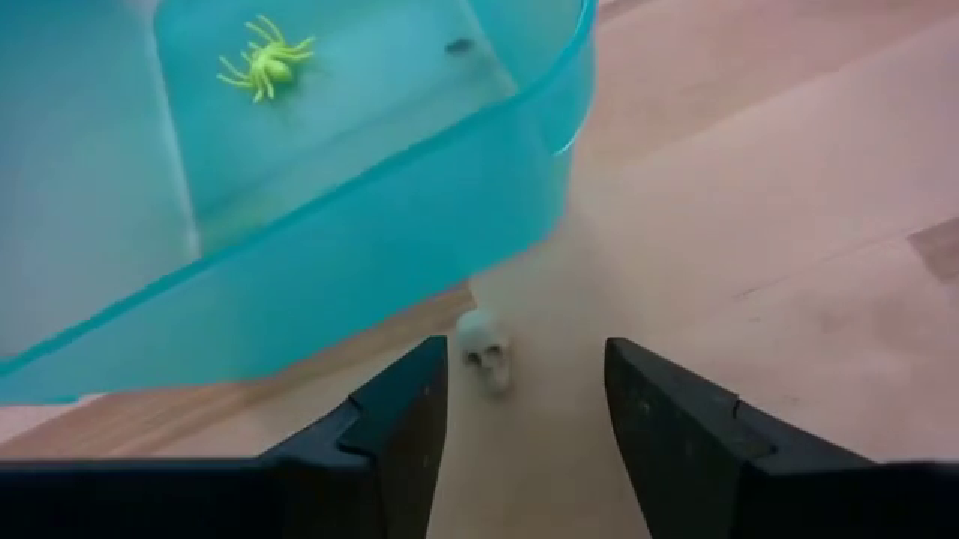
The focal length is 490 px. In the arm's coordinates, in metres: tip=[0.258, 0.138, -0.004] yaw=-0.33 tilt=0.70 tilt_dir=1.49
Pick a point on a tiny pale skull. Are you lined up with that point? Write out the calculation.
Tiny pale skull: pixel (483, 352)
Spot straight below the gripper: (533, 364)
Gap right in the image: about -0.012 m
Gap up in the image: about 0.003 m
Image right, in the arm's axes = (cos(yaw), sin(yaw)) = (cos(-0.33), sin(-0.33)) = (0.946, -0.324)
Image up, in the arm's axes = (-sin(yaw), cos(yaw)) = (0.324, 0.946)
Move = gap right * image right + gap up * image up = -0.012 * (0.946, -0.324) + 0.003 * (0.324, 0.946) = (-0.010, 0.007) m
Target = tip + move = (0.258, 0.138) + (-0.010, 0.007) = (0.248, 0.145) m
Length of the move = sqrt((-0.010)^2 + 0.007^2) = 0.012 m
Lined up (within 0.02 m)? 0.012 < 0.02, so yes
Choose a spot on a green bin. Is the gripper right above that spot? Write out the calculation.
Green bin: pixel (346, 255)
Spot straight below the gripper: (533, 364)
Gap right in the image: about -0.026 m
Gap up in the image: about 0.013 m
Image right, in the arm's axes = (cos(yaw), sin(yaw)) = (cos(-0.33), sin(-0.33)) = (0.946, -0.324)
Image up, in the arm's axes = (-sin(yaw), cos(yaw)) = (0.324, 0.946)
Move = gap right * image right + gap up * image up = -0.026 * (0.946, -0.324) + 0.013 * (0.324, 0.946) = (-0.020, 0.021) m
Target = tip + move = (0.258, 0.138) + (-0.020, 0.021) = (0.238, 0.159) m
Length of the move = sqrt((-0.020)^2 + 0.021^2) = 0.029 m
Lined up (within 0.02 m)? 0.029 >= 0.02, so no
